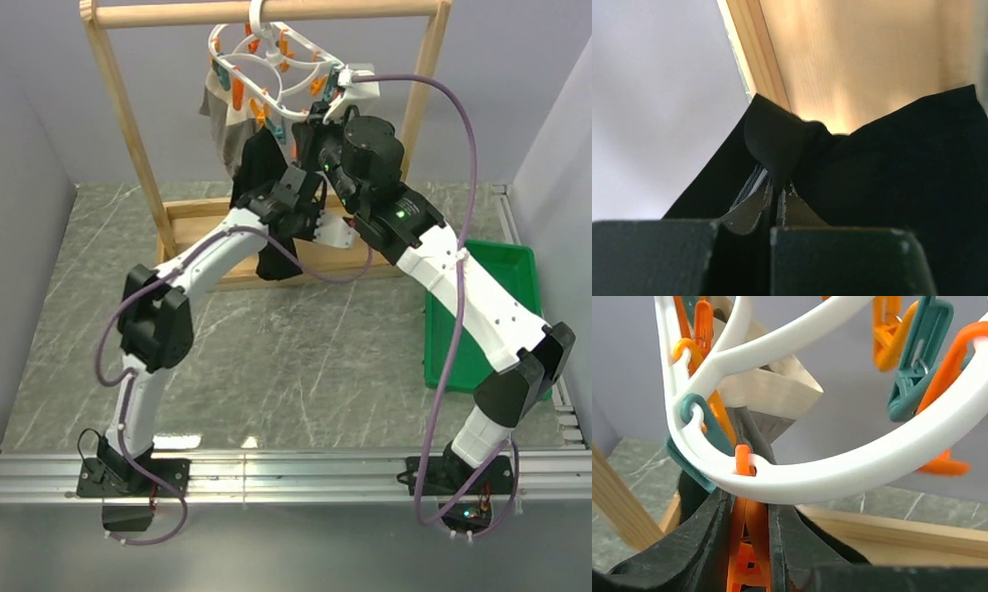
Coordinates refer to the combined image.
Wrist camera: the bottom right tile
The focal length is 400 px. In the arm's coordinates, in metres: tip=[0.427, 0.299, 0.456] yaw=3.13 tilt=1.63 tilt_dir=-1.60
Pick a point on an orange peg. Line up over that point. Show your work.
Orange peg: at (748, 560)
Going straight down, the gripper lands at: (750, 496)
Gap right in the image ≈ -0.003 m
Gap up in the image ≈ -0.022 m
Image right, in the arm's axes = (cos(yaw), sin(yaw)) = (cos(3.13), sin(3.13)) = (-1.000, 0.012)
Image up, in the arm's axes = (-sin(yaw), cos(yaw)) = (-0.012, -1.000)
Move = gap right × image right + gap up × image up = -0.003 × (-1.000, 0.012) + (-0.022) × (-0.012, -1.000) = (0.003, 0.022) m
New position = tip + move = (0.427, 0.299) + (0.003, 0.022) = (0.430, 0.321) m
Distance to move = √(0.003² + 0.022²) = 0.022 m
Lined up before moving (within 0.02 m)? 0.022 ≥ 0.02, so no
